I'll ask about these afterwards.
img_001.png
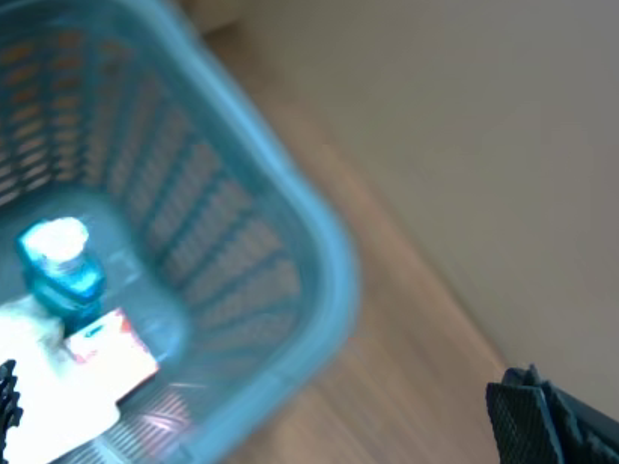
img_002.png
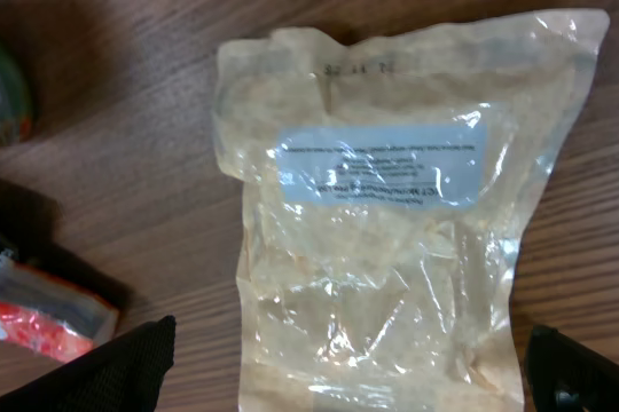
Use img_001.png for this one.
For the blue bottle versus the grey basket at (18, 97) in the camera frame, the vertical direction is down.
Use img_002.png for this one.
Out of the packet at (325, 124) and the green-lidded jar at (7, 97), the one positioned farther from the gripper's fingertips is the green-lidded jar.
